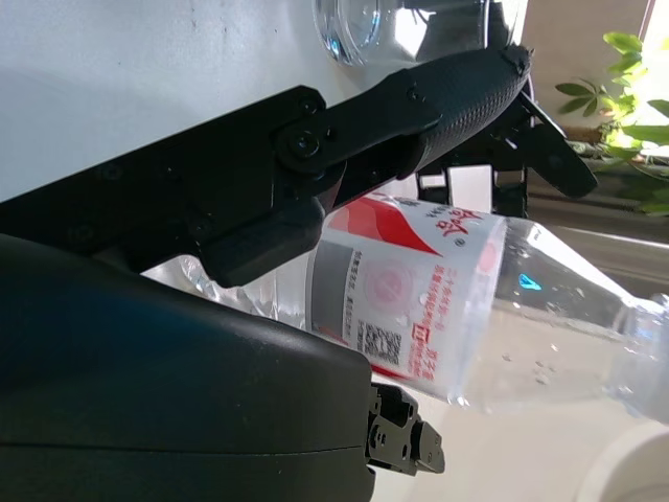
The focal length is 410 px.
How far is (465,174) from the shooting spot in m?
0.32

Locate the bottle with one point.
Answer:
[438,298]

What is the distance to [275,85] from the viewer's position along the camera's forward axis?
17.5cm

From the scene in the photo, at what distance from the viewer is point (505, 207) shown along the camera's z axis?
332 millimetres

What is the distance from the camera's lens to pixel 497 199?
33.4 cm

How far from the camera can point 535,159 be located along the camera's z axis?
0.858 ft

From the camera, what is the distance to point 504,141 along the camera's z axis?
10.29 inches

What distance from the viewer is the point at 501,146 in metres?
0.27
